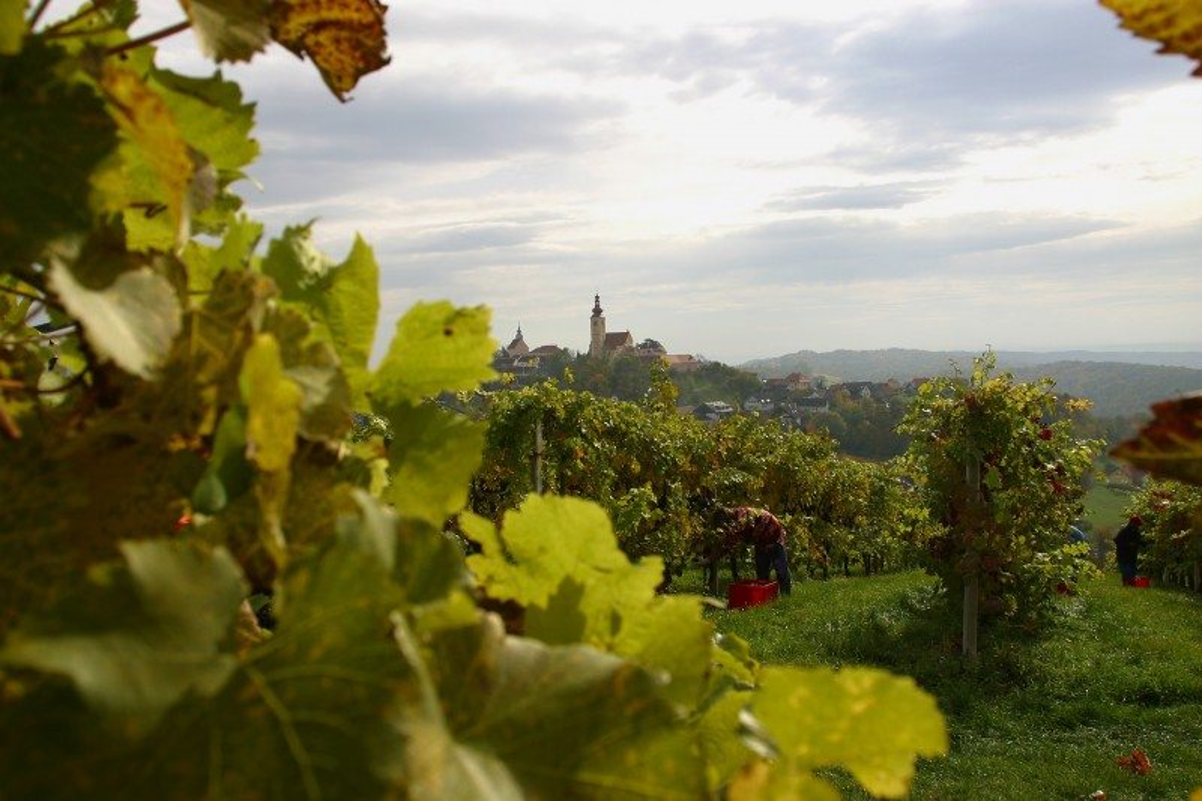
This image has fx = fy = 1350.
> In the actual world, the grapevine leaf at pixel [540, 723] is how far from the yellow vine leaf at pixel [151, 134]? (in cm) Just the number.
37
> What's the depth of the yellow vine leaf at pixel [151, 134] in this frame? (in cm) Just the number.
70
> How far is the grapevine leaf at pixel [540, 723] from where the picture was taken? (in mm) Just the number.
699
